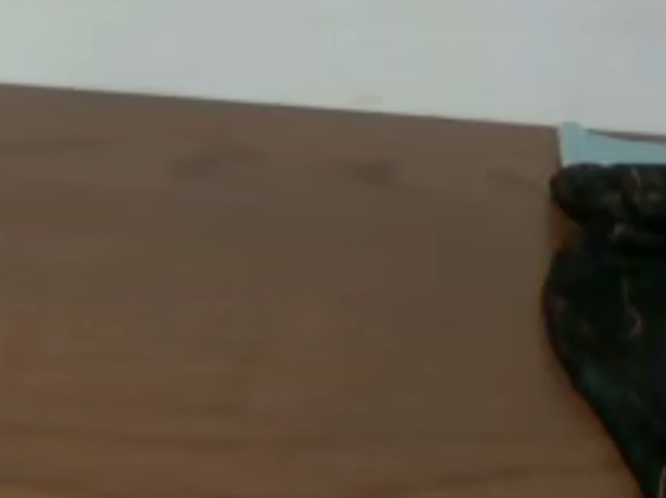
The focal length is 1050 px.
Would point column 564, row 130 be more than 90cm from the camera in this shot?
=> No
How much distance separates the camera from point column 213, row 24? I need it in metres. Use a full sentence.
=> From where the picture was taken, point column 213, row 24 is about 0.583m away.
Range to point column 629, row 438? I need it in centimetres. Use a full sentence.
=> Seen from the camera, point column 629, row 438 lies at a depth of 38.4cm.
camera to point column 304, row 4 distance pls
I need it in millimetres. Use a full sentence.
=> Point column 304, row 4 lies at roughly 583mm from the camera.
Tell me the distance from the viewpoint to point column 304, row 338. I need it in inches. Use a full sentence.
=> Looking through the camera, point column 304, row 338 is about 16.3in away.
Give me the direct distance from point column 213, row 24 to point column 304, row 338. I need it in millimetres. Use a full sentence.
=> From point column 213, row 24 to point column 304, row 338 it is 240mm.
